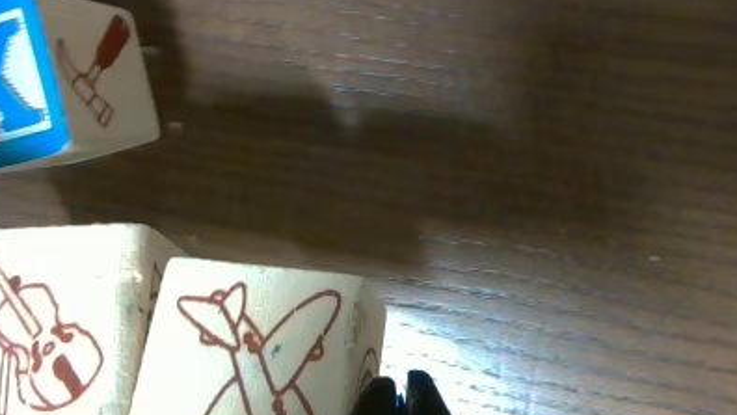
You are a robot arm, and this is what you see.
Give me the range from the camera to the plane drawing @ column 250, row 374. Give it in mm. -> Approximately 83 mm
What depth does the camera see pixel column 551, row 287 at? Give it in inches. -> Approximately 4.8 in
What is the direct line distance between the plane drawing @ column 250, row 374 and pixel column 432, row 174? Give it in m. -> Approximately 0.059 m
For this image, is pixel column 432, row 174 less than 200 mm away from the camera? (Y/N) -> Y
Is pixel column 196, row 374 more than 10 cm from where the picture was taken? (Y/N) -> N
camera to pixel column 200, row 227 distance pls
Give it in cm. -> Approximately 13.9 cm
